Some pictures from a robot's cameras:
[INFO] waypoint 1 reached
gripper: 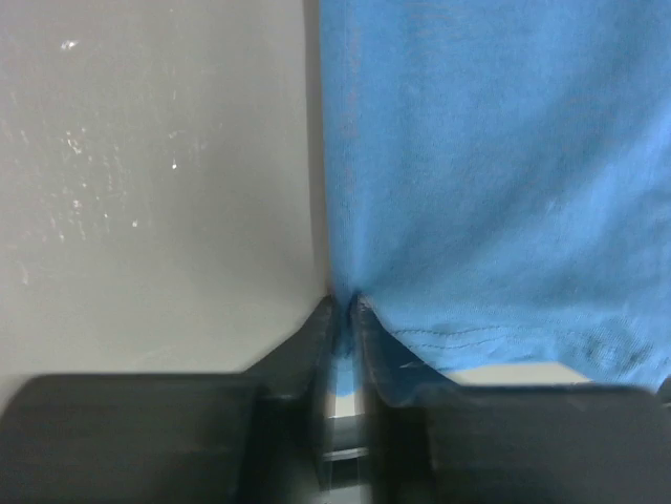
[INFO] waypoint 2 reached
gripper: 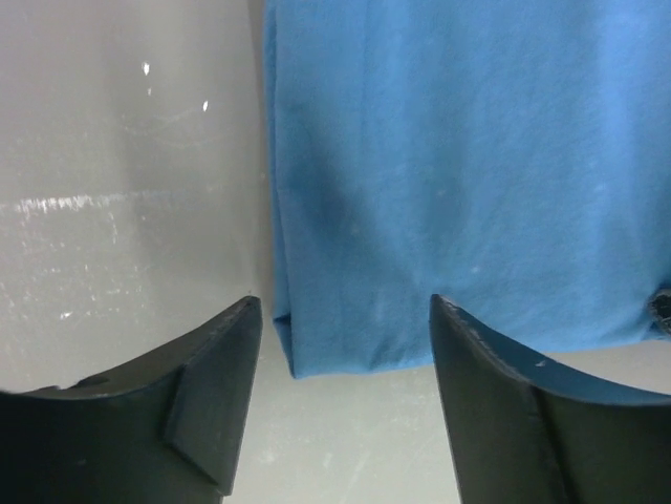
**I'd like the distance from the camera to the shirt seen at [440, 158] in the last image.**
Roughly 5.8 in.

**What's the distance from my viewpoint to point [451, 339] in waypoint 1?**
6.3 in from the camera.

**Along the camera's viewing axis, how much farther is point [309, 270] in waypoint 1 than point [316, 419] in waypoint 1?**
By about 2.4 in.

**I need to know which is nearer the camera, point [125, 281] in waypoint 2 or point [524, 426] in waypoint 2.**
The closer one is point [524, 426] in waypoint 2.

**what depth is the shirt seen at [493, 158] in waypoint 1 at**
About 5.3 in from the camera.

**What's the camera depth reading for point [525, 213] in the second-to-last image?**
About 5.6 in from the camera.

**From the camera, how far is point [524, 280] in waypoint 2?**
Roughly 6.5 in from the viewpoint.

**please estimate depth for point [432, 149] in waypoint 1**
Around 5.2 in.

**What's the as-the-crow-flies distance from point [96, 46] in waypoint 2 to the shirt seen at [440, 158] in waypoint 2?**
They're about 4.7 in apart.

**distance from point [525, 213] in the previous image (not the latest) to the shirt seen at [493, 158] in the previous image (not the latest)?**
Just about 1.0 in.

